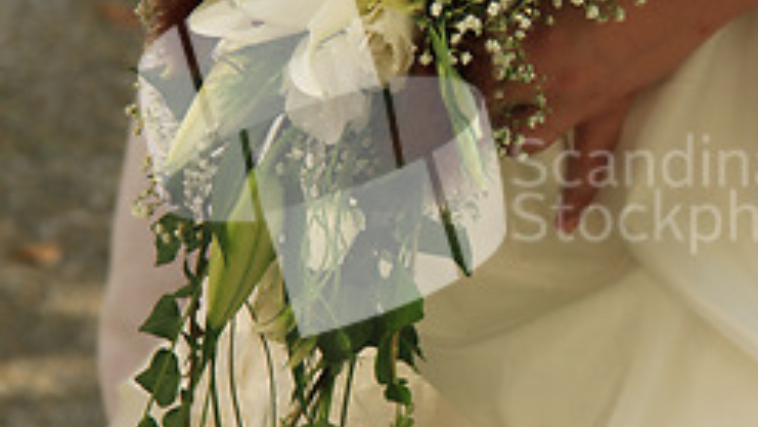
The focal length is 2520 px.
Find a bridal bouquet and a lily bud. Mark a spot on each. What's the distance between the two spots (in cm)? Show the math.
Bridal bouquet: at (363, 56), depth ~ 111.7 cm
Lily bud: at (237, 256), depth ~ 113.0 cm
Difference in the image plane ~ 10.6 cm
Depth difference = 113.0 - 111.7 = 1.3 cm
Straight-line distance = sqrt(difference in the image plane**2 + depth difference**2) = sqrt(10.6**2 + 1.3**2) = 10.7 cm
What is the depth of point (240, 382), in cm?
138.0
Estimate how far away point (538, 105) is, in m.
1.203
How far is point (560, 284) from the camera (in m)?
1.344
